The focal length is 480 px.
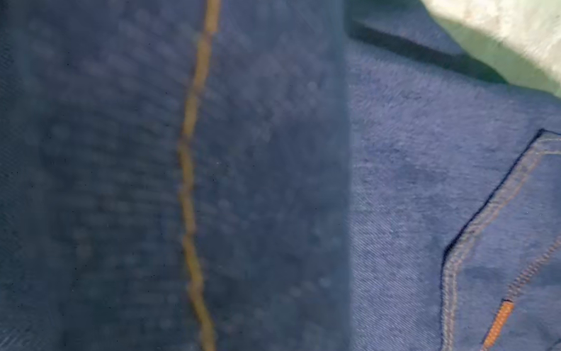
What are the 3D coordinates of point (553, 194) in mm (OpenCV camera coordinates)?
(150, 11, 278)

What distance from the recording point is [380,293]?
0.726 feet

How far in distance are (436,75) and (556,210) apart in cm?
13.8

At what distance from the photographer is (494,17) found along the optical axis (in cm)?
27.1

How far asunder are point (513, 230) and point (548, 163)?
37mm

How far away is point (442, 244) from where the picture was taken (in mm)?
240

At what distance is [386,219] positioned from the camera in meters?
0.212

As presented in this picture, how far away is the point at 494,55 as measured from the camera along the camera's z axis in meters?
0.276

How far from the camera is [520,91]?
0.768 feet

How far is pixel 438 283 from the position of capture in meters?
0.244

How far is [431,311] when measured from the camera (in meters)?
0.247

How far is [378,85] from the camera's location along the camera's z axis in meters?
0.189

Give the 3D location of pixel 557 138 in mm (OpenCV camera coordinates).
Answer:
(141, -16, 260)

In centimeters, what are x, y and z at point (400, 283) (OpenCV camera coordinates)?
(5.6, 4.9, 22.7)
